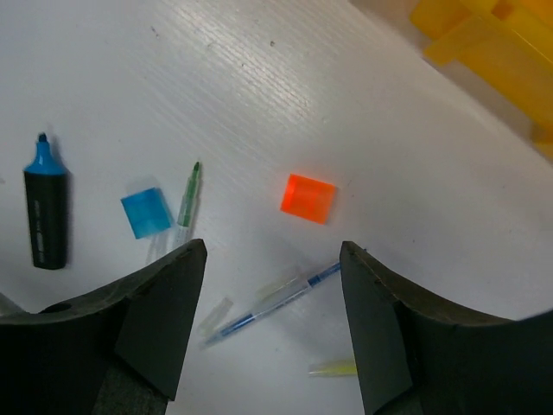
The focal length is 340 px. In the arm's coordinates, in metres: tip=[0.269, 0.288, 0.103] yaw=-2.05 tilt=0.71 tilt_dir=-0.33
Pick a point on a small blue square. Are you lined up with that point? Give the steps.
Small blue square: pixel (145, 213)
Where the gripper would land if it went straight down: (291, 214)
Offset right in the picture ≈ -0.101 m
Offset up in the picture ≈ -0.002 m
Picture right, in the arm's axes = (cos(yaw), sin(yaw)) = (cos(-2.05), sin(-2.05)) = (-0.461, -0.887)
Picture up, in the arm's axes = (-sin(yaw), cos(yaw)) = (0.887, -0.461)
Move = offset right × picture right + offset up × picture up = -0.101 × (-0.461, -0.887) + (-0.002) × (0.887, -0.461) = (0.045, 0.091) m
New position = tip + move = (0.269, 0.288) + (0.045, 0.091) = (0.314, 0.379) m
Length of the move = √(0.045² + 0.091²) = 0.102 m
Lined up (within 0.02 m)? 0.102 ≥ 0.02, so no
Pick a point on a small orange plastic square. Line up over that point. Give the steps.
Small orange plastic square: pixel (309, 198)
Where the gripper would land if it went straight down: (291, 214)
Offset right in the picture ≈ 0.011 m
Offset up in the picture ≈ 0.010 m
Picture right, in the arm's axes = (cos(yaw), sin(yaw)) = (cos(-2.05), sin(-2.05)) = (-0.461, -0.887)
Picture up, in the arm's axes = (-sin(yaw), cos(yaw)) = (0.887, -0.461)
Move = offset right × picture right + offset up × picture up = 0.011 × (-0.461, -0.887) + 0.010 × (0.887, -0.461) = (0.004, -0.014) m
New position = tip + move = (0.269, 0.288) + (0.004, -0.014) = (0.273, 0.274) m
Length of the move = √(0.004² + (-0.014)²) = 0.015 m
Already lined up (within 0.02 m)? 0.015 < 0.02, so yes
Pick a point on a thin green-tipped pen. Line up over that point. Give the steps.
Thin green-tipped pen: pixel (188, 194)
Where the gripper would land if it went straight down: (291, 214)
Offset right in the picture ≈ -0.070 m
Offset up in the picture ≈ 0.012 m
Picture right, in the arm's axes = (cos(yaw), sin(yaw)) = (cos(-2.05), sin(-2.05)) = (-0.461, -0.887)
Picture up, in the arm's axes = (-sin(yaw), cos(yaw)) = (0.887, -0.461)
Move = offset right × picture right + offset up × picture up = -0.070 × (-0.461, -0.887) + 0.012 × (0.887, -0.461) = (0.043, 0.057) m
New position = tip + move = (0.269, 0.288) + (0.043, 0.057) = (0.312, 0.345) m
Length of the move = √(0.043² + 0.057²) = 0.071 m
Already lined up (within 0.02 m)? 0.071 ≥ 0.02, so no
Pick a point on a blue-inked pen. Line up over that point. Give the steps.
Blue-inked pen: pixel (276, 298)
Where the gripper would land if it went straight down: (291, 214)
Offset right in the picture ≈ -0.012 m
Offset up in the picture ≈ -0.065 m
Picture right, in the arm's axes = (cos(yaw), sin(yaw)) = (cos(-2.05), sin(-2.05)) = (-0.461, -0.887)
Picture up, in the arm's axes = (-sin(yaw), cos(yaw)) = (0.887, -0.461)
Move = offset right × picture right + offset up × picture up = -0.012 × (-0.461, -0.887) + (-0.065) × (0.887, -0.461) = (-0.052, 0.041) m
New position = tip + move = (0.269, 0.288) + (-0.052, 0.041) = (0.217, 0.329) m
Length of the move = √((-0.052)² + 0.041²) = 0.066 m
Already lined up (within 0.02 m)? 0.066 ≥ 0.02, so no
